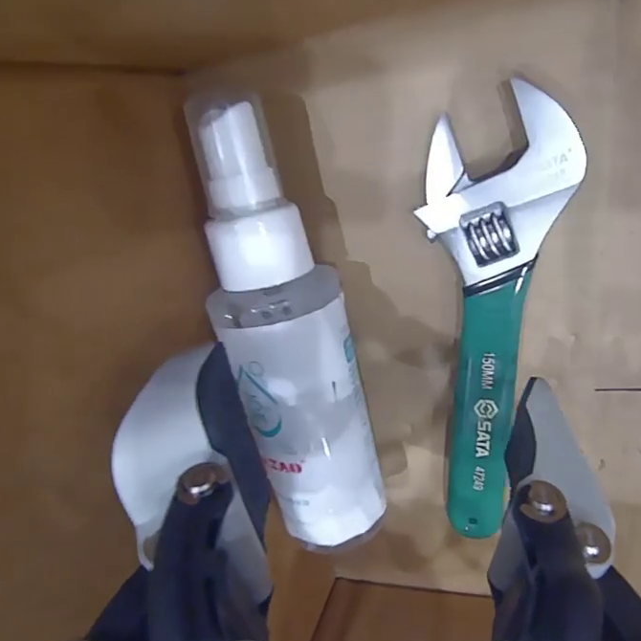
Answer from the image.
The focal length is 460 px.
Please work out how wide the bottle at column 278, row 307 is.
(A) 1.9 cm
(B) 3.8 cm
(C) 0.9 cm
(B) 3.8 cm
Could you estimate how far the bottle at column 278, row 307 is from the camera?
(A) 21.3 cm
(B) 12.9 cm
(B) 12.9 cm
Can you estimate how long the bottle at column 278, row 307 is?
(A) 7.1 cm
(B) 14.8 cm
(B) 14.8 cm
